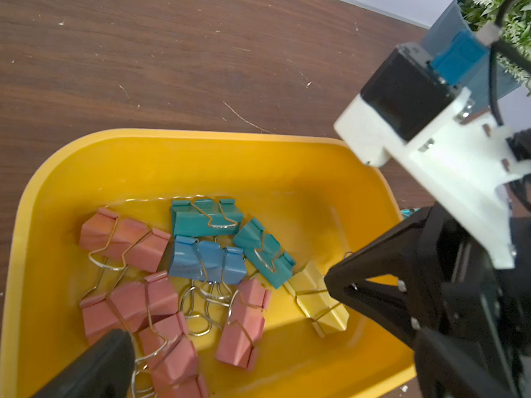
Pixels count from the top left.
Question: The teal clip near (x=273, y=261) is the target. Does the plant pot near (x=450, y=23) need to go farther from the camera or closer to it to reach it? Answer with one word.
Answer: Closer.

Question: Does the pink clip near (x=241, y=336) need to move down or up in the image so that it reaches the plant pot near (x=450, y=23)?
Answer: Up.

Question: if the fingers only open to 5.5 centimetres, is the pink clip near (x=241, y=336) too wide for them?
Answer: No.

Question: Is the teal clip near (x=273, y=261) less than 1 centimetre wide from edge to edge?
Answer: No.

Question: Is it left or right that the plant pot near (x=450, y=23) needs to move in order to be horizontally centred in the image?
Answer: Left.

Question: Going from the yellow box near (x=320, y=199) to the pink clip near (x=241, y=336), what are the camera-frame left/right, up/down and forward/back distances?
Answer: Left by 6.9 centimetres, down by 7.5 centimetres, back by 9.8 centimetres.

